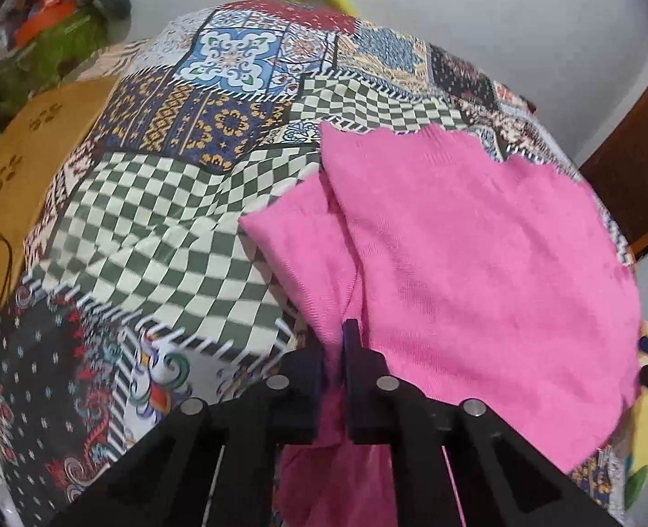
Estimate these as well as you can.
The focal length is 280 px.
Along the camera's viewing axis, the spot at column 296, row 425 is 6.5 cm out.
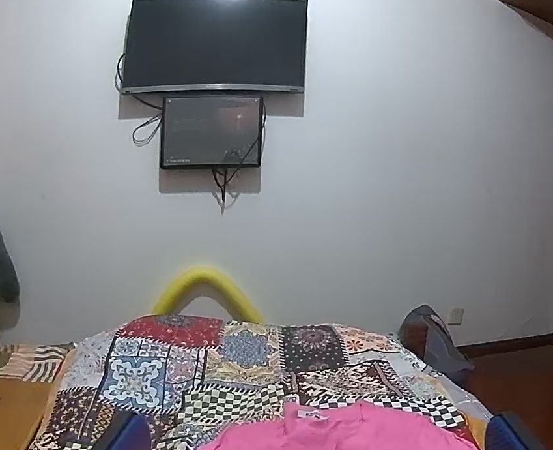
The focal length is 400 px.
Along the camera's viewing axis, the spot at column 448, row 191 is 183.5 cm out.
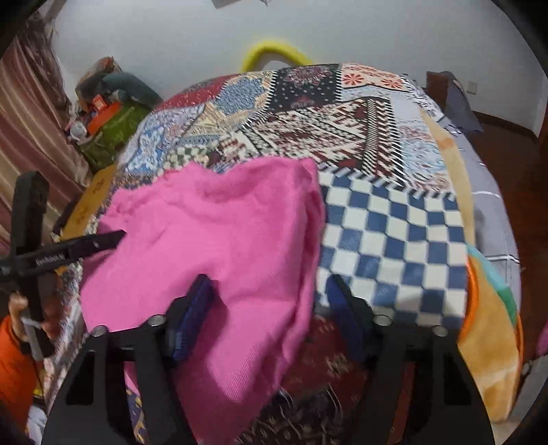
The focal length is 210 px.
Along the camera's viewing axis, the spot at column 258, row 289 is 10.5 cm out.
